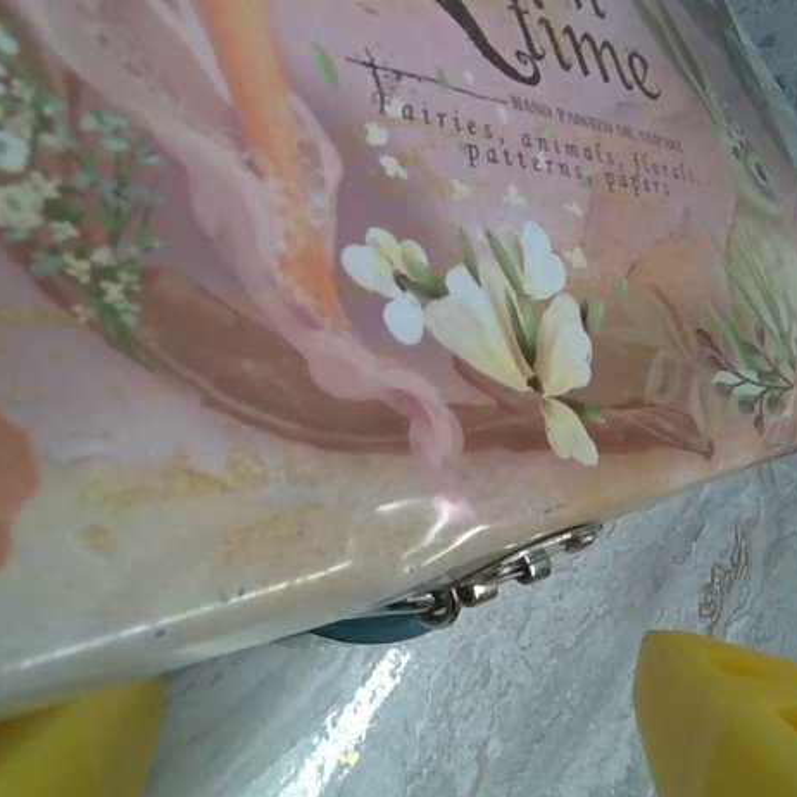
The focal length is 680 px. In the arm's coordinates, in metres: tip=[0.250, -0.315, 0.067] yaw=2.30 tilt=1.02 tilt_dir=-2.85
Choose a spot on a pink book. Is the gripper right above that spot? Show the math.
Pink book: pixel (345, 276)
Going straight down, the gripper lands at: (242, 686)
Offset right in the image ≈ -0.030 m (as if seen from straight overhead; perspective puts the point's pixel right of the landing spot)
Offset up in the image ≈ 0.032 m
Image right, in the arm's axes = (cos(yaw), sin(yaw)) = (cos(2.30), sin(2.30)) = (-0.666, 0.746)
Image up, in the arm's axes = (-sin(yaw), cos(yaw)) = (-0.746, -0.666)
Move = offset right × image right + offset up × image up = -0.030 × (-0.666, 0.746) + 0.032 × (-0.746, -0.666) = (-0.004, -0.044) m
New position = tip + move = (0.250, -0.315) + (-0.004, -0.044) = (0.246, -0.359) m
Distance to move = √((-0.004)² + (-0.044)²) = 0.044 m
Lined up (within 0.02 m)? 0.044 ≥ 0.02, so no
